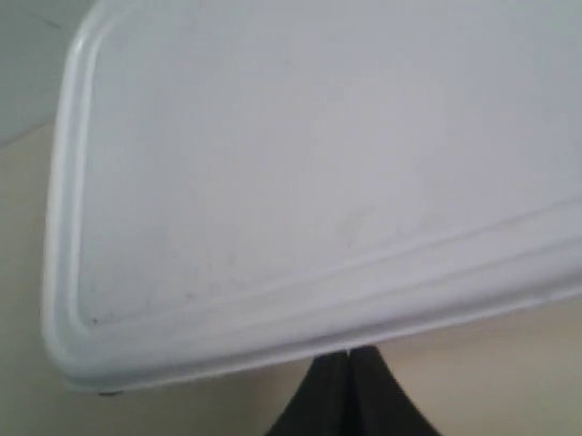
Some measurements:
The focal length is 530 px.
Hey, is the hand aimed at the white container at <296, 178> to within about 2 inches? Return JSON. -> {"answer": true}
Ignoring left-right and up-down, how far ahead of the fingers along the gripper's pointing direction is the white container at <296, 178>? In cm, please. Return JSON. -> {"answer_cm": 7.3}
